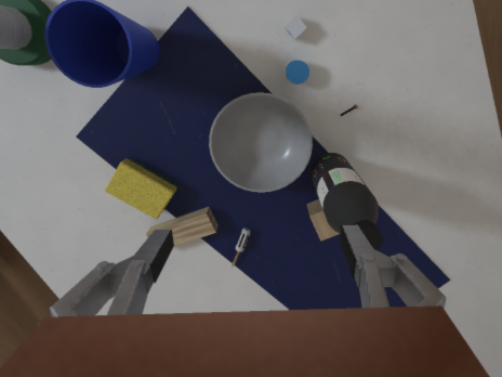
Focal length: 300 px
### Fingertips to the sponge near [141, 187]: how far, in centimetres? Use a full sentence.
The Euclidean distance from the gripper fingertips to the sponge near [141, 187] is 32.5 cm.

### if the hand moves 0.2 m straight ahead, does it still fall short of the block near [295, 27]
Yes.

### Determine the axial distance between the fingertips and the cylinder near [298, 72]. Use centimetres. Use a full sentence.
Projected onto the approach axis, the distance from the fingertips to the cylinder near [298, 72] comes to 26.4 cm.

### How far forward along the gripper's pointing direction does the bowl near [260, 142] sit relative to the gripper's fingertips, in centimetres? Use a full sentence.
Ignoring sideways offset, the bowl near [260, 142] is ahead of the fingertips along the approach axis by 27.8 cm.

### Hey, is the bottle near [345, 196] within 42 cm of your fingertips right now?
Yes.

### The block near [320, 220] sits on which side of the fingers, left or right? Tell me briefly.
The block near [320, 220] is positioned to the gripper's right.

